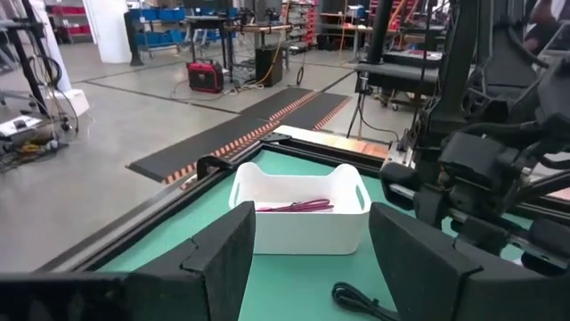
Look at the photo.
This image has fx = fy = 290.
**Should the hand be moved left or right to match up with the smooth white bin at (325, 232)?**
right

**Project the fingertip-to-smooth white bin vector onto the approach axis: how long is it?**
approx. 238 mm

